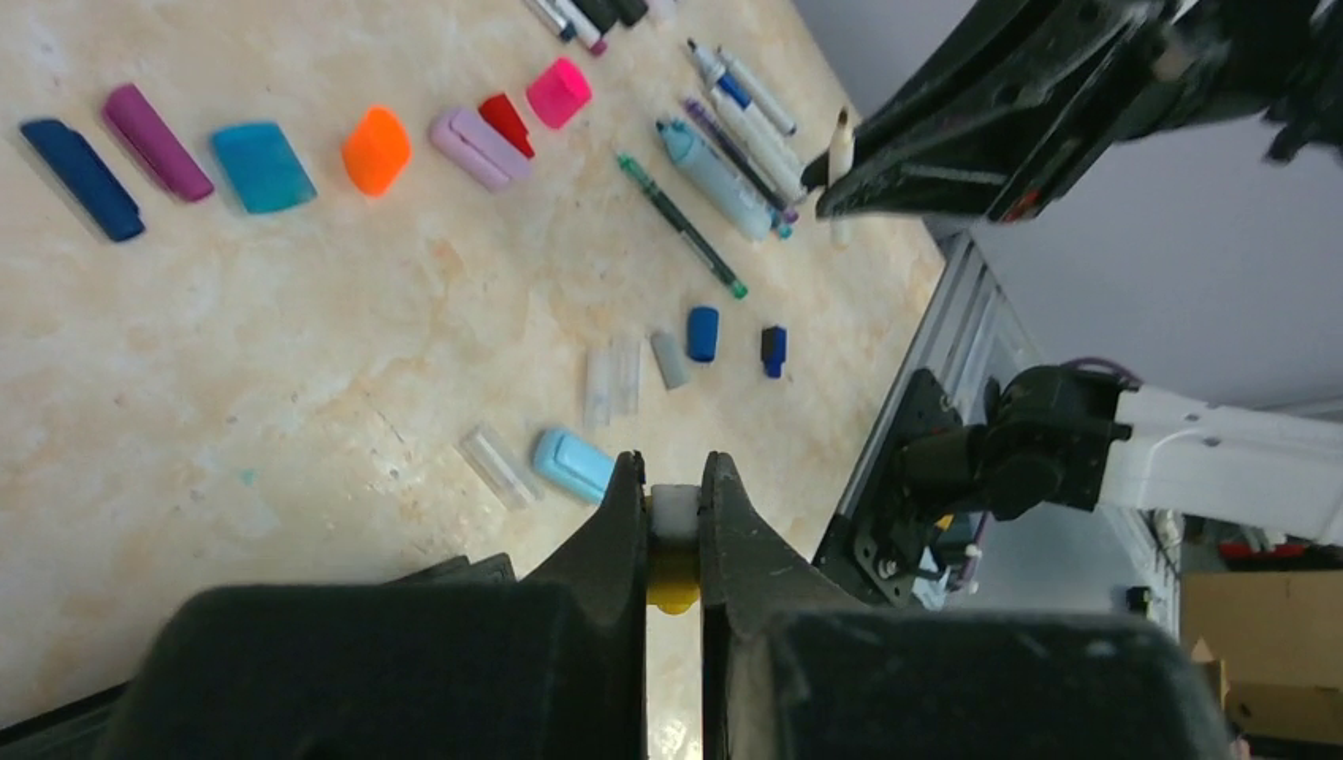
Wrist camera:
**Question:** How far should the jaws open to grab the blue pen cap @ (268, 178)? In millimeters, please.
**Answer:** Approx. 25 mm.

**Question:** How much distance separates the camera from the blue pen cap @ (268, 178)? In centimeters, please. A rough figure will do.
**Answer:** Approx. 26 cm.

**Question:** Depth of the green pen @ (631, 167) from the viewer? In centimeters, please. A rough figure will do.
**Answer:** Approx. 40 cm.

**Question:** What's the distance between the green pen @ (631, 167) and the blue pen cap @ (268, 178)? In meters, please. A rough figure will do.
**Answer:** Approx. 0.20 m.

